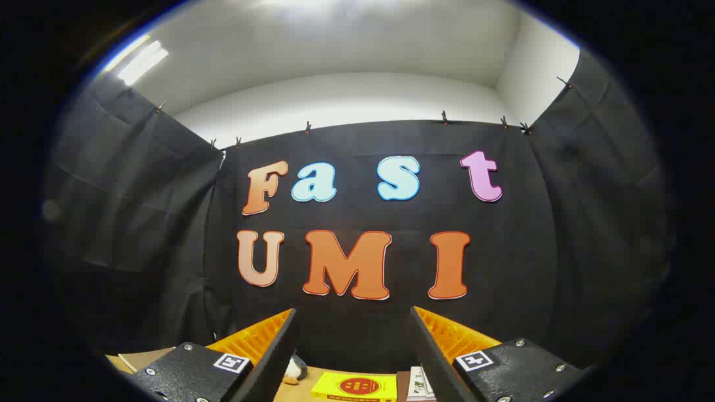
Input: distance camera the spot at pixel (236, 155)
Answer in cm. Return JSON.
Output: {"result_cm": 131.2}
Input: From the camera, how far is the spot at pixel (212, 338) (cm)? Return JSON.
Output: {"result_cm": 80.5}
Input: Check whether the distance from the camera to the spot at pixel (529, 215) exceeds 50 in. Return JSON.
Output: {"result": false}
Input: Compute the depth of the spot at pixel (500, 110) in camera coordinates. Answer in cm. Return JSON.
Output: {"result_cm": 176.0}
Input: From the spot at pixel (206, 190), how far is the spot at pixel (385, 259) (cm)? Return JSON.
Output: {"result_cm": 122.2}
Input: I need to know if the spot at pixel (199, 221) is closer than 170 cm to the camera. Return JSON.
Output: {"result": true}
